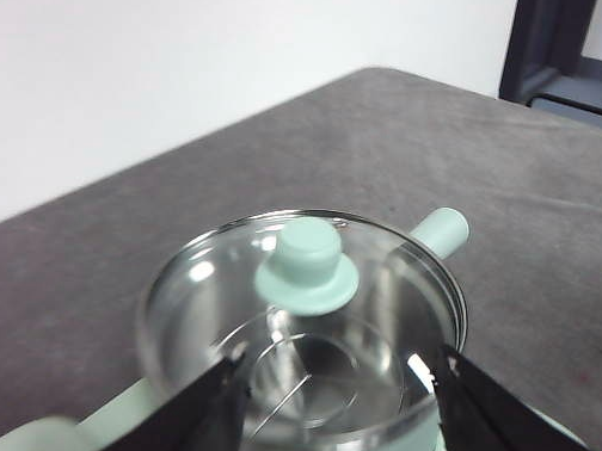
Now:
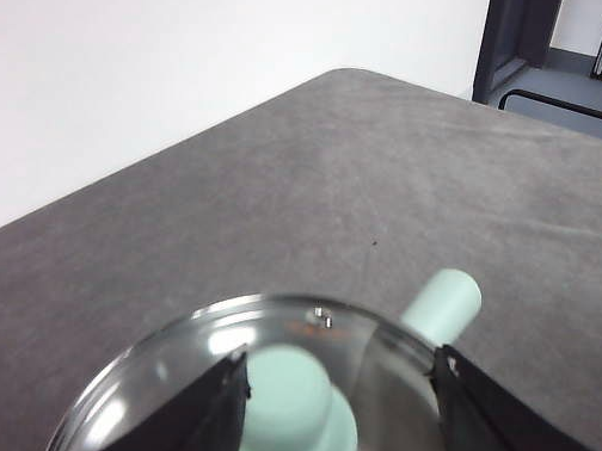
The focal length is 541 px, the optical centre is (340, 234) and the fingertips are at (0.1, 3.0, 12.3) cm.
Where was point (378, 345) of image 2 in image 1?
[381, 249]
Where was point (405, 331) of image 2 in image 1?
[402, 238]
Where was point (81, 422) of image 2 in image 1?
[184, 267]
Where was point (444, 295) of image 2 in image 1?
[438, 226]
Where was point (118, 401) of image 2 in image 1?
[208, 262]
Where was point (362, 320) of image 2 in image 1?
[371, 228]
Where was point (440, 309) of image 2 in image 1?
[433, 235]
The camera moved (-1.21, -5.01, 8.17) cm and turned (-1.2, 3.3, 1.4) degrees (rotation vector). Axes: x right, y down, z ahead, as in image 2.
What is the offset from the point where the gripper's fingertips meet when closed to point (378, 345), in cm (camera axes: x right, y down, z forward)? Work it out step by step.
Same point in image 1: (381, 249)
Lens distortion: small
Without the rotation = (381, 249) rotated by (1.2, -3.3, -1.4) degrees = (350, 237)
Parallax in y = 237 - 345 = -108 px
Pixels from centre = 237 - 234 = 3 px
Depth = (focal length * move down - pixels from centre * move ahead) / parallax = (541 * (-5.01) - 3 * 8.17) / (-108) = (-2710.41 - 24.51) / (-108) = -2734.92 / (-108) = 25.3 cm
Right of the camera = (x - centre x) * depth / focal length = (378 - 340) * 25.3 / 541 = 1.8 cm
Down from the camera = (y - centre y) * depth / focal length = (345 - 234) * 25.3 / 541 = 5.2 cm
Offset = (right, down, depth) - fingertips = (1.8, 5.2, 25.3) - (0.1, 3.0, 12.3) = (1.7, 2.2, 13.0) cm
Between the fingers? no
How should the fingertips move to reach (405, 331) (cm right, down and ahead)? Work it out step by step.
Same point in image 1: (402, 238)
Lens distortion: small
Without the rotation = (402, 238) rotated by (1.2, -3.3, -1.4) degrees = (371, 226)
Parallax in y = 226 - 331 = -105 px
Pixels from centre = 226 - 234 = -8 px
Depth = (focal length * move down - pixels from centre * move ahead) / parallax = (541 * (-5.01) - (-8) * 8.17) / (-105) = (-2710.41 - (-65.36)) / (-105) = -2645.05 / (-105) = 25.2 cm
Right of the camera = (x - centre x) * depth / focal length = (405 - 340) * 25.2 / 541 = 3.0 cm
Down from the camera = (y - centre y) * depth / focal length = (331 - 234) * 25.2 / 541 = 4.5 cm
Offset = (right, down, depth) - fingertips = (3.0, 4.5, 25.2) - (0.1, 3.0, 12.3) = (2.9, 1.5, 12.9) cm
Between the fingers? no
